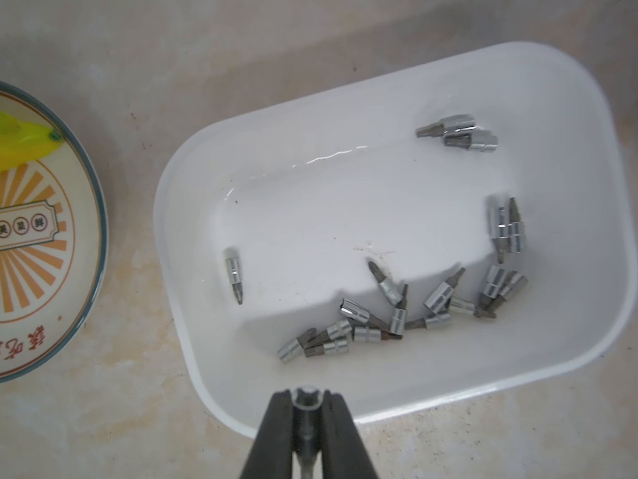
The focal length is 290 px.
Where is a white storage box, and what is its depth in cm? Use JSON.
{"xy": [309, 182], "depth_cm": 21.1}
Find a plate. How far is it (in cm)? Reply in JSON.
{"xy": [15, 254], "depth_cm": 21.3}
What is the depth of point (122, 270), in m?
0.22
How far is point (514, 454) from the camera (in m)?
0.21
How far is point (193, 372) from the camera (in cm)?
15.3
